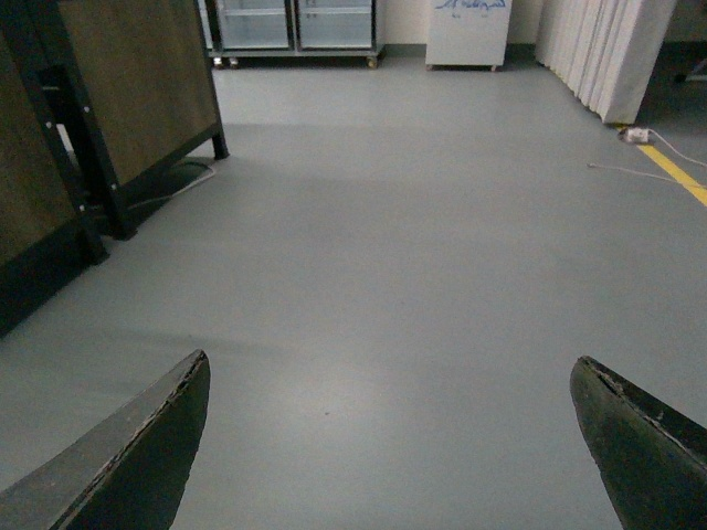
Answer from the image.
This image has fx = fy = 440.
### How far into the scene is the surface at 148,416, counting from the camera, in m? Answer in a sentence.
The surface at 148,416 has a depth from the camera of 0.075 m.

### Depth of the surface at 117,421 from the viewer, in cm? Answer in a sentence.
The camera is separated from the surface at 117,421 by 7.4 cm.

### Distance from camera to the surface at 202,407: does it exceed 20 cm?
nope

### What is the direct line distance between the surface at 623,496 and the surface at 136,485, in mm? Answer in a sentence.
The vector from the surface at 623,496 to the surface at 136,485 has a length of 88 mm.

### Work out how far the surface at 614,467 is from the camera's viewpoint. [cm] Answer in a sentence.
Seen from the camera, the surface at 614,467 lies at a depth of 8.5 cm.

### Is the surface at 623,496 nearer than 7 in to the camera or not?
yep

